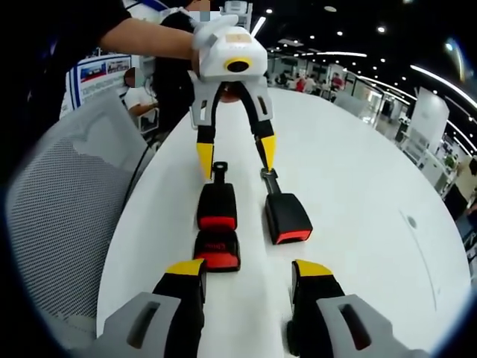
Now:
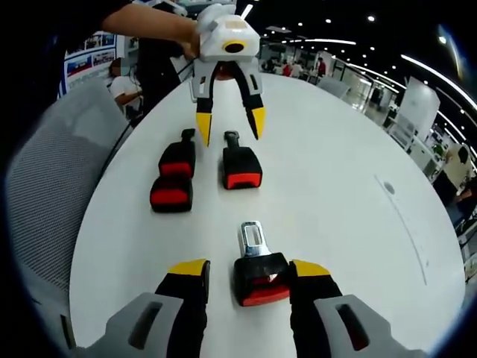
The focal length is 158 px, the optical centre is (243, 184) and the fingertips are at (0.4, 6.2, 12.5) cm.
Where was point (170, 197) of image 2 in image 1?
[219, 261]
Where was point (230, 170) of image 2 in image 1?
[282, 227]
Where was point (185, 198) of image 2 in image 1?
[236, 262]
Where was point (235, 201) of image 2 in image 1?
[284, 257]
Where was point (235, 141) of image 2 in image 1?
[275, 183]
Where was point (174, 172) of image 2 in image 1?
[216, 227]
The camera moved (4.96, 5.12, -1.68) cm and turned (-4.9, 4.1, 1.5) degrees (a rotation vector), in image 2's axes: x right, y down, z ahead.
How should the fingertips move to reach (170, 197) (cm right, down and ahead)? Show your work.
Match in image 1: (219, 261)
Lens distortion: too large to triangulate
Depth by eye ≈ 16.4 cm
Right of the camera ≈ -8.2 cm
Down from the camera ≈ 1.5 cm
From the fingertips = (right, down, depth) - fingertips = (-8.2, 1.5, 16.4) - (0.4, 6.2, 12.5) = (-8.6, -4.7, 3.9) cm
Between the fingers? no
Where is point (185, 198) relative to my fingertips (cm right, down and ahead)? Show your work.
Match in image 1: (236, 262)
Lens distortion: too large to triangulate
Depth by eye ≈ 16.9 cm
Right of the camera ≈ -6.6 cm
Down from the camera ≈ 1.7 cm
From the fingertips = (right, down, depth) - fingertips = (-6.6, 1.7, 16.9) - (0.4, 6.2, 12.5) = (-7.0, -4.5, 4.4) cm
Between the fingers? no
